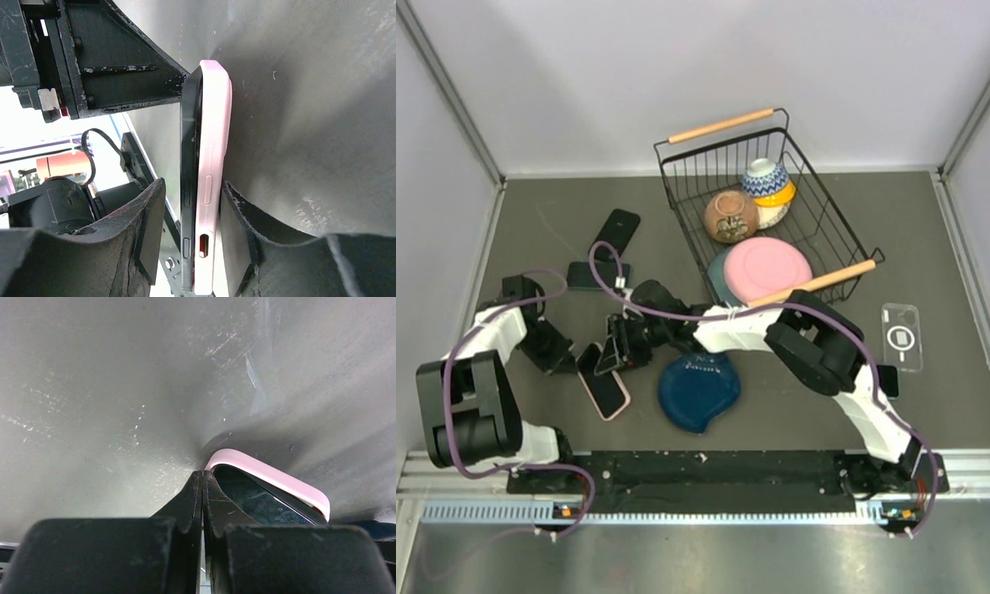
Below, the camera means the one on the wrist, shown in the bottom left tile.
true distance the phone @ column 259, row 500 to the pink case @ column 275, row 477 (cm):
1.6
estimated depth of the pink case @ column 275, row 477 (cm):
13.4
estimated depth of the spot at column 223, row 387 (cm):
11.4
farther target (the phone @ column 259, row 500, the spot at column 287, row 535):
phone @ column 259, row 500
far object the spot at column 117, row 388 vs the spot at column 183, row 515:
spot at column 117, row 388
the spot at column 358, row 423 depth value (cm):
15.0
